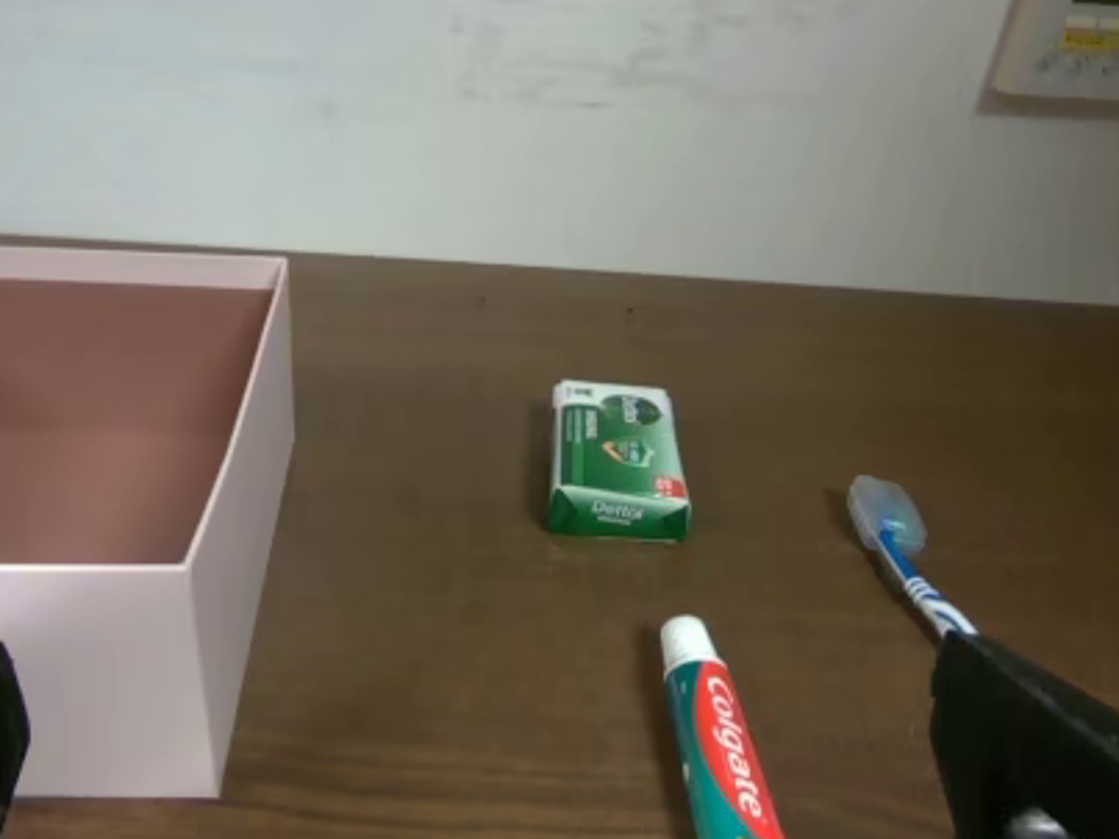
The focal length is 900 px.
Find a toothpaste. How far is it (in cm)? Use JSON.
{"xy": [726, 782], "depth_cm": 25.8}
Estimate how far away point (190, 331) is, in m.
0.392
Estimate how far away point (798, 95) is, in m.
0.575
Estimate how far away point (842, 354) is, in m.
0.540
